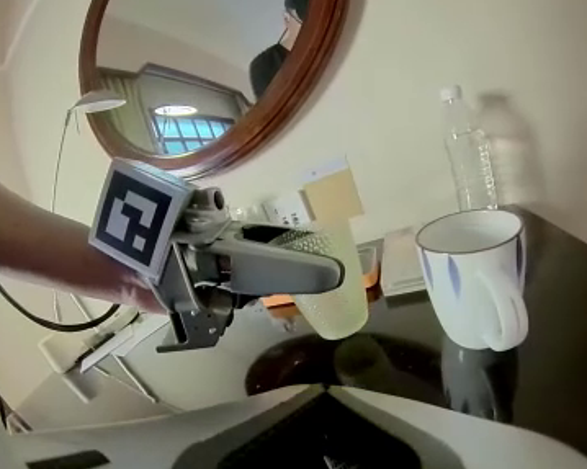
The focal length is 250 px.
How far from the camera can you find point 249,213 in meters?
0.55

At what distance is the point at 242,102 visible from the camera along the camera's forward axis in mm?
470

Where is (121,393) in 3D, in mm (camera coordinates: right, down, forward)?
(-263, 225, 291)

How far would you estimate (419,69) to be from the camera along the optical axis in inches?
14.01

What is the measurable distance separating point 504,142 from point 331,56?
34.6 cm

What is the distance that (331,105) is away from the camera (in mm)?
430

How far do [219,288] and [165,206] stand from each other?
0.08 metres

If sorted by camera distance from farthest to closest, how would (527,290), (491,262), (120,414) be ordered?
1. (120,414)
2. (527,290)
3. (491,262)

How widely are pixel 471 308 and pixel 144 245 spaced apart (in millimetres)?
222

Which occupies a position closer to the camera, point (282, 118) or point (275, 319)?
point (275, 319)

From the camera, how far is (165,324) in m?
0.49

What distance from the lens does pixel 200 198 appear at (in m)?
0.20

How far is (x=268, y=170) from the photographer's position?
20.10 inches

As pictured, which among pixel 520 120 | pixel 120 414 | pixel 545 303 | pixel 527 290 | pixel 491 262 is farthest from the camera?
pixel 520 120

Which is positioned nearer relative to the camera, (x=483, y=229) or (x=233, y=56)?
(x=483, y=229)

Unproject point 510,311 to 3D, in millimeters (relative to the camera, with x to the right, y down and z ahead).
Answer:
(113, 38, 95)

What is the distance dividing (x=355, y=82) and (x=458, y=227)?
1.155 feet

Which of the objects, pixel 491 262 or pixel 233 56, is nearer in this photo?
pixel 491 262

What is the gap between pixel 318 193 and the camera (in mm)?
491

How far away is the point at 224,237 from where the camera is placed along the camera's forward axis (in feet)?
0.60

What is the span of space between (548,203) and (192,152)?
750mm

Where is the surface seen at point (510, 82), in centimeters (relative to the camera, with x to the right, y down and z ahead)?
(36.6, -28.0, 30.2)

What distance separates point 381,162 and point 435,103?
14.3 cm
